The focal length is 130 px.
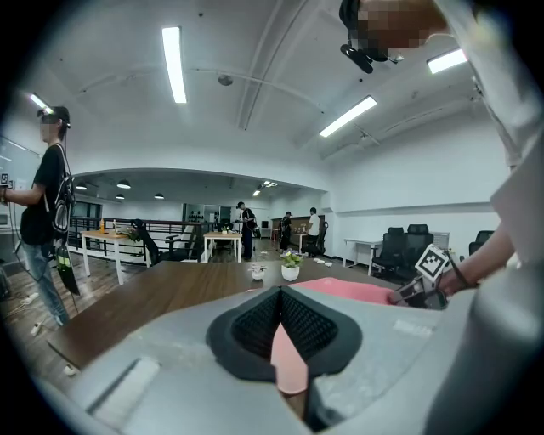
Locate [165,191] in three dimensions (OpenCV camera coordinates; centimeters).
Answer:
(-434.1, -112.9, 416.1)

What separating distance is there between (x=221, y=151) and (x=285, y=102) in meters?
1.687

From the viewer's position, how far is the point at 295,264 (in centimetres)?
56.9

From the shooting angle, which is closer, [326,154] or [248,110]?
[248,110]

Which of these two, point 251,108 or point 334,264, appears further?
point 251,108

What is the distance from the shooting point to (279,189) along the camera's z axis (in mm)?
5645

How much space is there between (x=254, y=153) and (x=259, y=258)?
2.808 m

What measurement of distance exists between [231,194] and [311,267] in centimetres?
493.5

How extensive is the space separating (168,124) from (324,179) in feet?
14.149

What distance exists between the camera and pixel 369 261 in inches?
109.20

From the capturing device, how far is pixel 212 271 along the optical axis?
65.4 cm

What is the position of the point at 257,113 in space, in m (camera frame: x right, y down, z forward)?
(-0.338, -2.263, 2.247)

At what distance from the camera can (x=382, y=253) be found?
2.032 m

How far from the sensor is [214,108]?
203.8 centimetres

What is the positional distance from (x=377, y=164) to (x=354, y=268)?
2574mm

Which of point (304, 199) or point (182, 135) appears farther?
point (304, 199)

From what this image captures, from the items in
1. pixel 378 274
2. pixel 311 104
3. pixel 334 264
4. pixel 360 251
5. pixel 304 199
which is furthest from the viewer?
pixel 304 199

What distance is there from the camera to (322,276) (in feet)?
2.119

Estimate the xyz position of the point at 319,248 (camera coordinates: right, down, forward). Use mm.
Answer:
(1097, 701, 2966)

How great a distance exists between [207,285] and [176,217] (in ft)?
18.135

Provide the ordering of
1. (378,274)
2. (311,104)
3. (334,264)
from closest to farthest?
(334,264), (311,104), (378,274)

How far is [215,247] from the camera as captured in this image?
4.121 metres

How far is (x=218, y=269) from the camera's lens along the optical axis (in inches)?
27.15
